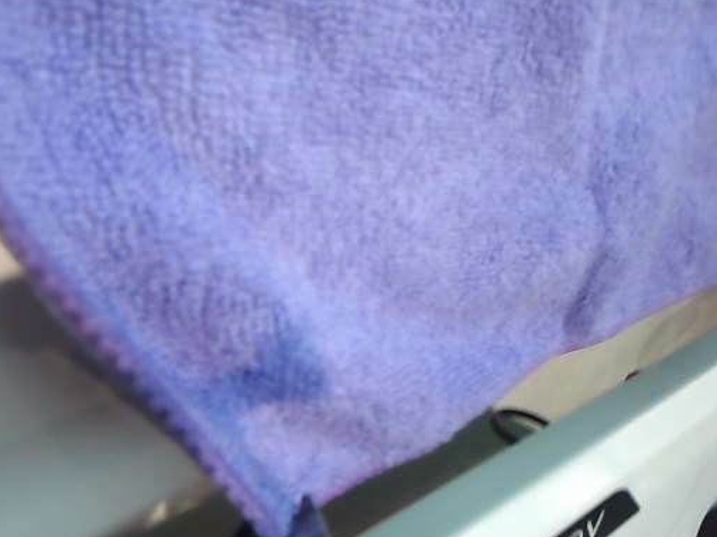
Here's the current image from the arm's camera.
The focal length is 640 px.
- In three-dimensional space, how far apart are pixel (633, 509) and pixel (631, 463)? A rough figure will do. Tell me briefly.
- About 28 millimeters.
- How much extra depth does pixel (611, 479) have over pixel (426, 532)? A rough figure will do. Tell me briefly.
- Pixel (611, 479) sits 54 millimeters further back.
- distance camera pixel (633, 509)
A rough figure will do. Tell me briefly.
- The depth is 294 millimeters.
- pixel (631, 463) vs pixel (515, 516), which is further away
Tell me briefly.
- I think pixel (631, 463).
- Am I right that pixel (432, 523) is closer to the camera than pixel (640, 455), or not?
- yes
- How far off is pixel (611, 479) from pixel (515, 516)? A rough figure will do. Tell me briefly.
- 61 millimeters
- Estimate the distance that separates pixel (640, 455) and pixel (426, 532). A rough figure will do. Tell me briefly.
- Approximately 121 millimeters.
